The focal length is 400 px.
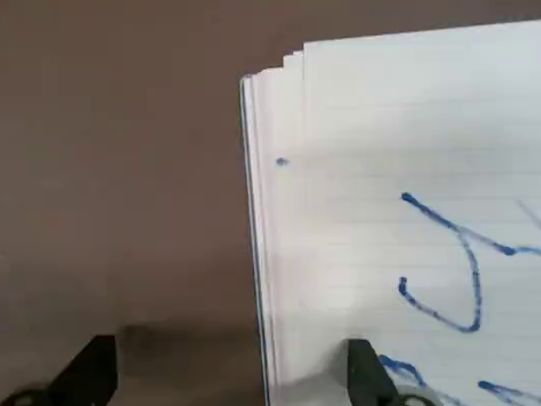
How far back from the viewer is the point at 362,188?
0.140 meters

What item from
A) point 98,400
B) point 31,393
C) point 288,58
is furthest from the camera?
point 288,58

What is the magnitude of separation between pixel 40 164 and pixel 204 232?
0.229ft

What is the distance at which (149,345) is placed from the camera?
149 mm

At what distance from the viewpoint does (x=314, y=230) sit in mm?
141

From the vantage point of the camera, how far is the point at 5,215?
15.0 cm

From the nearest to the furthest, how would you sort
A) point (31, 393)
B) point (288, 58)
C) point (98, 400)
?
point (31, 393), point (98, 400), point (288, 58)

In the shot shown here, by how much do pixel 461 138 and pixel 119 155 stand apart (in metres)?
0.123

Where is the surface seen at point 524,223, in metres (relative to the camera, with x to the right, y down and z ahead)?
(0.086, 0.007, 0.137)

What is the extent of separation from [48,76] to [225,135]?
73mm

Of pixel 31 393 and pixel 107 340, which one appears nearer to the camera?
pixel 31 393

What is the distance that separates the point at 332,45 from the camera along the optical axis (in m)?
0.141

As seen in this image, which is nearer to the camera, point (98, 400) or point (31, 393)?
point (31, 393)

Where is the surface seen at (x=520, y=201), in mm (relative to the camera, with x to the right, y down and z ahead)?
(85, 0, 137)

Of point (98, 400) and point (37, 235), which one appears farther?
point (37, 235)

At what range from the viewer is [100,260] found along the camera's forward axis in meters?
0.149

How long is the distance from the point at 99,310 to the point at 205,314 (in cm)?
4.2

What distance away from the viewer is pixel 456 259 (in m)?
0.138

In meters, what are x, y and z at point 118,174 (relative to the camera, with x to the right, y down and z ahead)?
(-0.058, -0.011, 0.149)

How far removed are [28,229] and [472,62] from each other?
17.4 cm

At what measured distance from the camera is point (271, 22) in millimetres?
146

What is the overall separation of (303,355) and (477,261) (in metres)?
0.069

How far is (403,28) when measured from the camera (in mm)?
145
